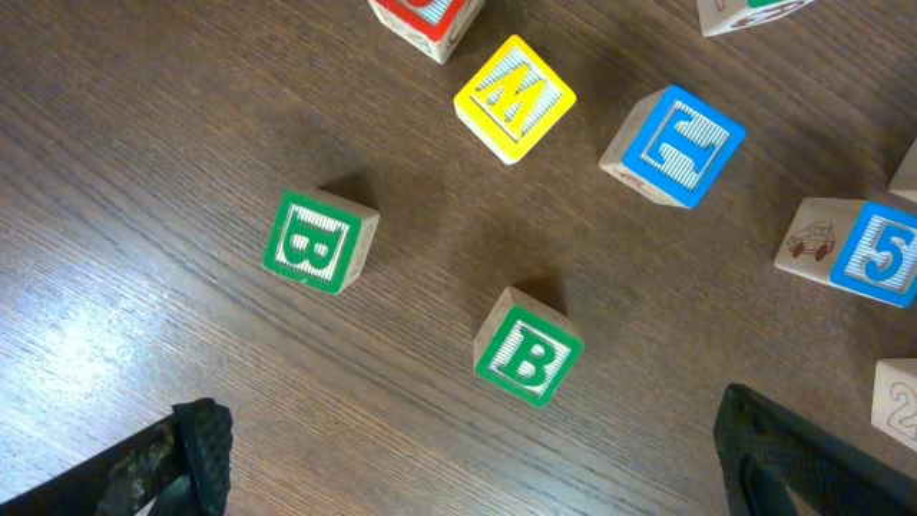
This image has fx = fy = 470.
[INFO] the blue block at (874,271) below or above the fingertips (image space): above
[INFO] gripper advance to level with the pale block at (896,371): 76 millimeters
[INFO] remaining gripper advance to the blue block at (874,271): 68 millimeters
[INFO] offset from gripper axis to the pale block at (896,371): right 176 millimeters, then down 50 millimeters
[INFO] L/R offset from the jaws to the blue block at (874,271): right 142 millimeters
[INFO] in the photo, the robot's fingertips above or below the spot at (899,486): above
